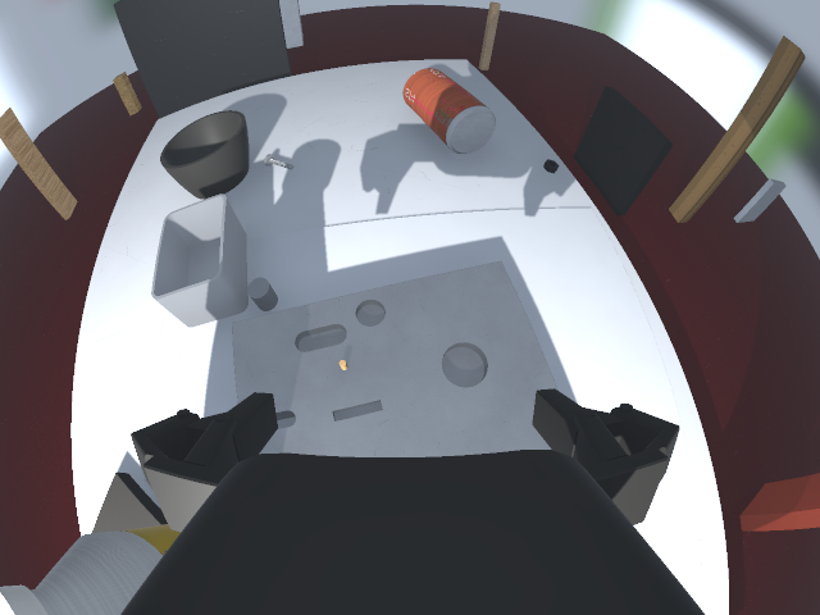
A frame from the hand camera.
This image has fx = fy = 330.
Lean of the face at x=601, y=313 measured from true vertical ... 90 deg
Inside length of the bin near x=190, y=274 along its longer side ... 9 centimeters
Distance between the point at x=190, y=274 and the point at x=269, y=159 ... 16 centimeters
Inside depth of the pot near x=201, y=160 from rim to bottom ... 6 centimeters
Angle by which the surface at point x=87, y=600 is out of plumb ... 28 deg
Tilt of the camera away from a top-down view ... 27 deg
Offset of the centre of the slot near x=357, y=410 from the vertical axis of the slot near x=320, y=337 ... 6 centimeters
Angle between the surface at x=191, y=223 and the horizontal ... 90 deg
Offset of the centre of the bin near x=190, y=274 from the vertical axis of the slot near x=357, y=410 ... 19 centimeters
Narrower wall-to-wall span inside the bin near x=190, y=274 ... 6 centimeters
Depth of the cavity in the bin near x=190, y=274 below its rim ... 5 centimeters
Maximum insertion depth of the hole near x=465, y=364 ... 1 centimeter
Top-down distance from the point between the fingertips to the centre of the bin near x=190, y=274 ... 22 centimeters
